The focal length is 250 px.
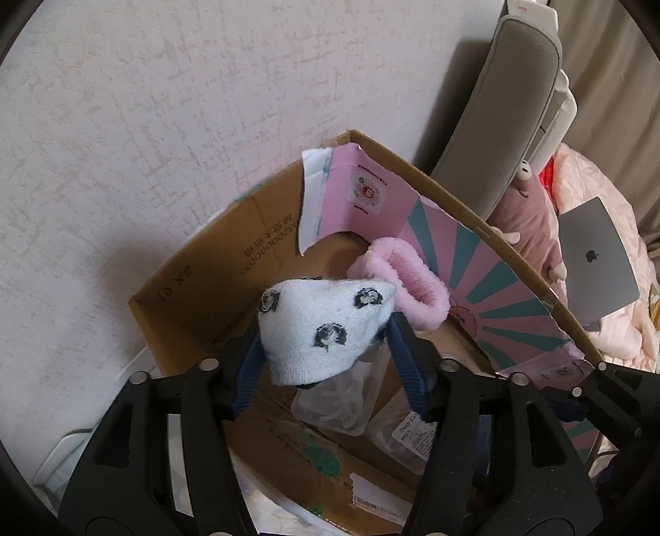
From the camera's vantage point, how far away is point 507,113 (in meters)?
0.209

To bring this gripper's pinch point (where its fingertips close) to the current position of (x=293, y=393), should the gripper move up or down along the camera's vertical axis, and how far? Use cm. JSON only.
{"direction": "down", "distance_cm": 6.0}

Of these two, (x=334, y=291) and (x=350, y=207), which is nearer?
(x=334, y=291)

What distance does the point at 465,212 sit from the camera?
0.139 m

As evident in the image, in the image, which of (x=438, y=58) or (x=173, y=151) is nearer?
(x=173, y=151)

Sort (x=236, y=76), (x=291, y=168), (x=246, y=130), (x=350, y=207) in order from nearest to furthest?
(x=236, y=76) → (x=246, y=130) → (x=291, y=168) → (x=350, y=207)

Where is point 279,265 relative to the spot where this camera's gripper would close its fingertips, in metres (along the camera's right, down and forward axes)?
(-0.039, -0.033, 0.071)

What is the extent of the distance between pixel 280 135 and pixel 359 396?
182 millimetres

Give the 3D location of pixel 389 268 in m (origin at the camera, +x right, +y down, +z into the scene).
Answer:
(0.042, 0.003, 0.175)

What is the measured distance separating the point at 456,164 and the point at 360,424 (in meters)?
0.354

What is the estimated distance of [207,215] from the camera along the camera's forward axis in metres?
0.132

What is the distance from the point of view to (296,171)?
0.507 feet

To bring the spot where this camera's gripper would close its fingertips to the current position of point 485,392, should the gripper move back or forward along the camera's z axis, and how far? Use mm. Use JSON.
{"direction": "back", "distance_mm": 67}

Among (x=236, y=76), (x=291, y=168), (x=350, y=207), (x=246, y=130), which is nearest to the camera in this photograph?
(x=236, y=76)

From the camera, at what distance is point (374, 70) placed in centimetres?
14.4

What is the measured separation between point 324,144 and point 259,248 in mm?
88

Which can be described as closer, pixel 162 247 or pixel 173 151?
pixel 173 151

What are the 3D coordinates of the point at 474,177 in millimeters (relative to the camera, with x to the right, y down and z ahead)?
(213, -125, 312)

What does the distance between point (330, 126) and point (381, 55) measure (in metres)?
0.070

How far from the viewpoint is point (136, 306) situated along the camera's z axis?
99 mm

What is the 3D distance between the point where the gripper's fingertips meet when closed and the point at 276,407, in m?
0.079

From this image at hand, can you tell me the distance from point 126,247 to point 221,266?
62 millimetres

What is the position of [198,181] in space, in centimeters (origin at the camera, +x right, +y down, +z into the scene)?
(-6.5, -4.1, 11.1)

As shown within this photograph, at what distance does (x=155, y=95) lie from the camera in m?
0.063

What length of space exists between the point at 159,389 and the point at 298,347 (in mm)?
55

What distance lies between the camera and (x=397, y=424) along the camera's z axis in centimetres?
15.5

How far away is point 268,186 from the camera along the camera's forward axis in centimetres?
14.4
